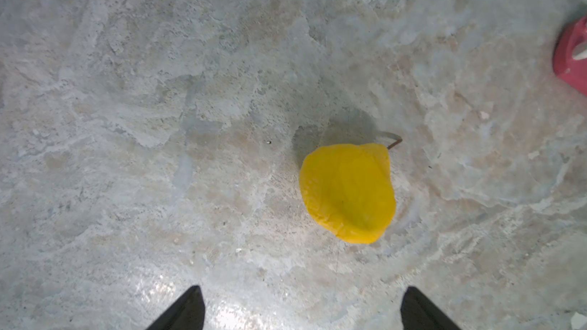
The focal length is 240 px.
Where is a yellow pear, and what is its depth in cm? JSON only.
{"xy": [347, 193], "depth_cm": 12.0}
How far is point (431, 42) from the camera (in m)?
0.176
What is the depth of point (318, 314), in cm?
17.3
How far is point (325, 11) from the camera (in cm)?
16.4
